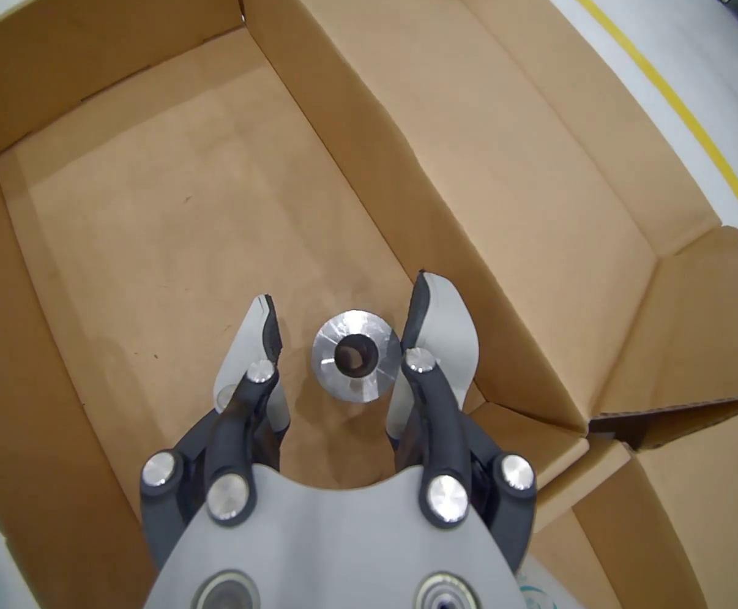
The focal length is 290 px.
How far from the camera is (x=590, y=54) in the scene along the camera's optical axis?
9.29 inches

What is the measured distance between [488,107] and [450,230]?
10.0 centimetres

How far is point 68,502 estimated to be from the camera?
11.5 centimetres

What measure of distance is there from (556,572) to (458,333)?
184 millimetres

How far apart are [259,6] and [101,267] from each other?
18.7 cm

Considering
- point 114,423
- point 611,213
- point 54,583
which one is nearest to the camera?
point 54,583

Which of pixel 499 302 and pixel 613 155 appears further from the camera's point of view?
pixel 613 155

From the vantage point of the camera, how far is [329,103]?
154mm

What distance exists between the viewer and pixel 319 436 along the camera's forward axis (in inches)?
6.44

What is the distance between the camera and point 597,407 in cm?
11.5

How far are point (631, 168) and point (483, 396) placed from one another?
22.7cm

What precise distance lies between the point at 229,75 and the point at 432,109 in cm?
14.9

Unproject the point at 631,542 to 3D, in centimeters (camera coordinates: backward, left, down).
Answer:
(-14.0, -13.1, 11.9)

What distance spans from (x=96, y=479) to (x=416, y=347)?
0.18m

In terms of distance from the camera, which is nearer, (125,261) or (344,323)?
(344,323)

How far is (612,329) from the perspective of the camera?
140mm

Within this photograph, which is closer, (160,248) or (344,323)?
(344,323)

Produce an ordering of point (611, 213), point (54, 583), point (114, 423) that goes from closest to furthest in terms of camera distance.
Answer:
point (54, 583) < point (114, 423) < point (611, 213)

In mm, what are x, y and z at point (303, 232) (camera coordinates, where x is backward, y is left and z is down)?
(-177, 42, -44)

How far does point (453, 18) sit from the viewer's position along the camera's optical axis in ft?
0.69

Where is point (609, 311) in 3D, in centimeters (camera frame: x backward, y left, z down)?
(-14.5, -11.7, 0.4)

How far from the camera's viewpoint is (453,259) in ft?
0.44

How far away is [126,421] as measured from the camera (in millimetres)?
151
